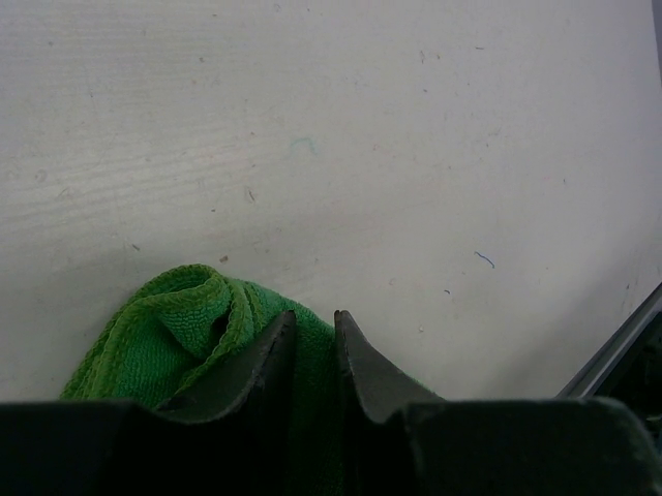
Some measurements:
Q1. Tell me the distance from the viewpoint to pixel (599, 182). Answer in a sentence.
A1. The z-distance from the camera to pixel (599, 182) is 15.2 inches.

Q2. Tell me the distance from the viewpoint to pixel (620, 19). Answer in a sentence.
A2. The z-distance from the camera to pixel (620, 19) is 17.0 inches.

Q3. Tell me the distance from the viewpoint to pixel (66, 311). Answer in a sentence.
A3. The z-distance from the camera to pixel (66, 311) is 5.1 inches.

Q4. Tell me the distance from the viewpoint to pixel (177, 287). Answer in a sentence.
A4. The z-distance from the camera to pixel (177, 287) is 5.5 inches.

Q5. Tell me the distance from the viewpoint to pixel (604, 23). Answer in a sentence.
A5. The z-distance from the camera to pixel (604, 23) is 16.0 inches.

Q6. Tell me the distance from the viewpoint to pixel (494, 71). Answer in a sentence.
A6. The z-distance from the camera to pixel (494, 71) is 11.2 inches.

